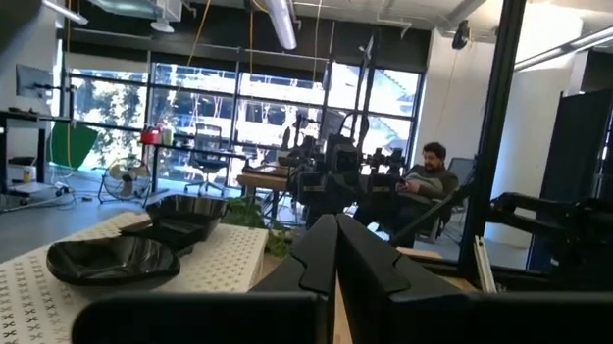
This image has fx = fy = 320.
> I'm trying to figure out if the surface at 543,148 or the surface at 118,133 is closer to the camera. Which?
The surface at 543,148 is closer.
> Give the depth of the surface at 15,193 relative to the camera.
That's 11 feet.
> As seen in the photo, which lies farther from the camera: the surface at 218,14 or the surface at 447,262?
Farther: the surface at 218,14
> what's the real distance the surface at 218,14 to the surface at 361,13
About 7 feet apart.
